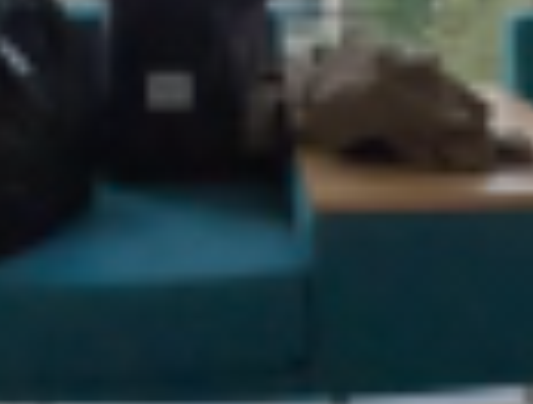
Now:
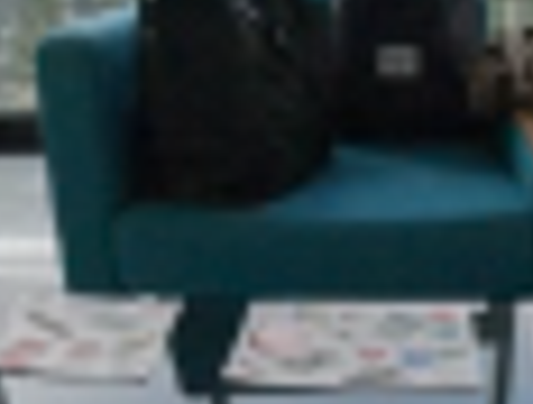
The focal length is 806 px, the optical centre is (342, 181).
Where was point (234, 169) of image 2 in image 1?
out of view
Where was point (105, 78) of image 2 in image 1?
out of view
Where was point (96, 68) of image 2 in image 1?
out of view
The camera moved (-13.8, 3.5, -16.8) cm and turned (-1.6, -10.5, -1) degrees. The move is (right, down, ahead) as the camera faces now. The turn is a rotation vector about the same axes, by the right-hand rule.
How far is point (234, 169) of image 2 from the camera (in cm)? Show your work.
Match in image 1: out of view, so can't triangulate
Estimated depth: about 114.0 cm
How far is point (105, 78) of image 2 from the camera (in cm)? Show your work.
Match in image 1: out of view, so can't triangulate
Estimated depth: about 110.8 cm
